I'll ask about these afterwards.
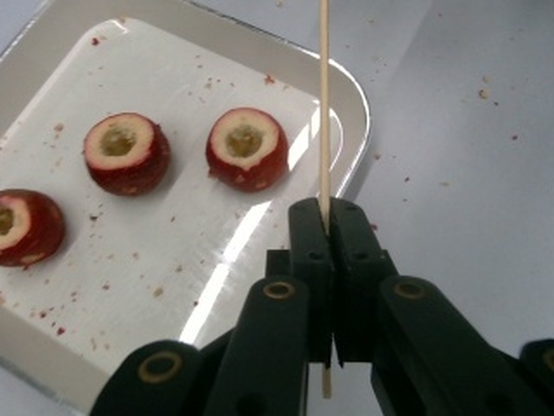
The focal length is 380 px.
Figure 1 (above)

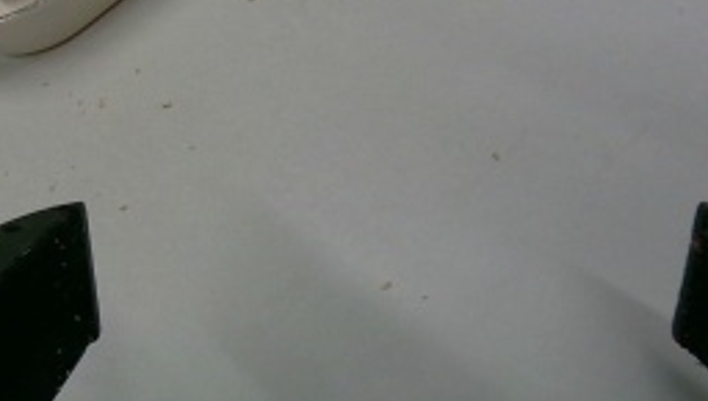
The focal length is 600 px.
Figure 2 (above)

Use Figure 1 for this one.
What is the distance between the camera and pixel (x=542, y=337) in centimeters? 13.2 cm
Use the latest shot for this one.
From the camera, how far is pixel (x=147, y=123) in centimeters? 15.5 cm
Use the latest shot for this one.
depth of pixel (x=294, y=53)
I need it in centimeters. 16.0 cm
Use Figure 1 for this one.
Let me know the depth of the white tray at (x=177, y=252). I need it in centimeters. 14.5 cm
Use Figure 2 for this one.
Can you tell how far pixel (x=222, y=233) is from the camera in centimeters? 13.3 cm
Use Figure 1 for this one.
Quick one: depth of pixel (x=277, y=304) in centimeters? 6.5 cm
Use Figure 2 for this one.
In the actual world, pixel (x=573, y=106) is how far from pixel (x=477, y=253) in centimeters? 4.3 cm
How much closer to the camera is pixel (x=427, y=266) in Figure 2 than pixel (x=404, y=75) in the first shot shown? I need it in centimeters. 4.4 cm
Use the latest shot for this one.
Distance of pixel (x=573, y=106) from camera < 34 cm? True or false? true
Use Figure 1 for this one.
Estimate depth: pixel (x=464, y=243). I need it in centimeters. 14.3 cm
